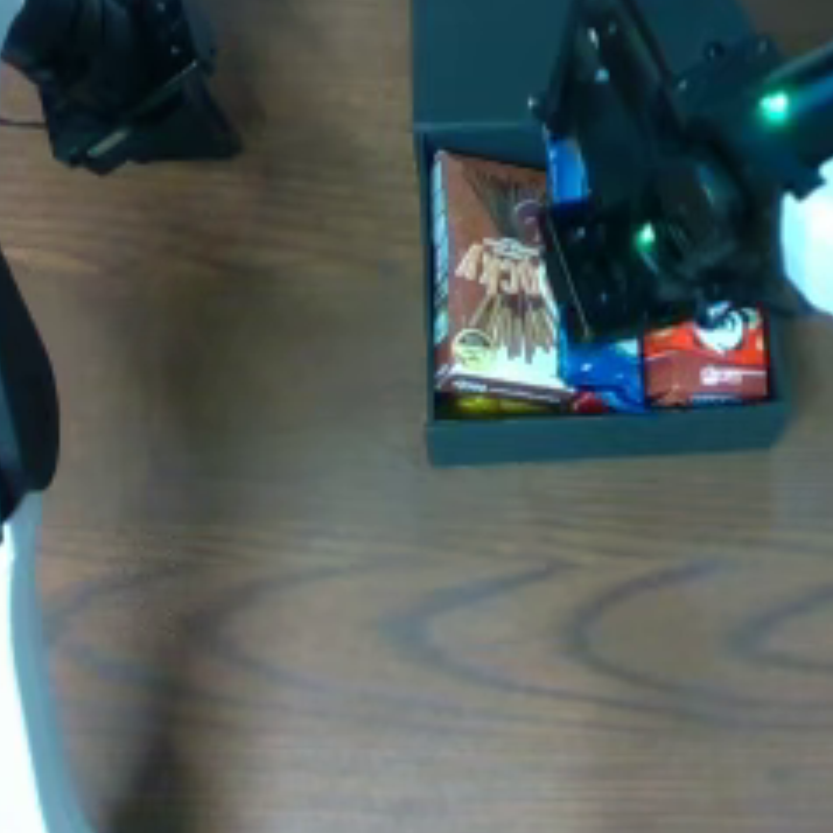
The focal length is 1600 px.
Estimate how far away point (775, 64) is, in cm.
63.6
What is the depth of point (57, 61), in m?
0.802
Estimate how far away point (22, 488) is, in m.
0.605
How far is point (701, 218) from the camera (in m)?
0.597
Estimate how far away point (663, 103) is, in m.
0.653
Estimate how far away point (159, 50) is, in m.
0.836
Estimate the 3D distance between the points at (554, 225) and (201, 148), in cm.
26.8
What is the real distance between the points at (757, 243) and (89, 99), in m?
0.398
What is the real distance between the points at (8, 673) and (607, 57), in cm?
34.8
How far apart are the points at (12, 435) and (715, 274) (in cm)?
29.5
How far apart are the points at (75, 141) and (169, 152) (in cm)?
5.1
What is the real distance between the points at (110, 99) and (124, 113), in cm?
1.2
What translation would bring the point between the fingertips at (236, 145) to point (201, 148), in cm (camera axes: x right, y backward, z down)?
-1.3, 3.3, 0.7
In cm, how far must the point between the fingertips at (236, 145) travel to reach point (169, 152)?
6.3
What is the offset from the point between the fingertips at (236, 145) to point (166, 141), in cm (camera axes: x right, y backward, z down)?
-2.6, 6.1, 0.7
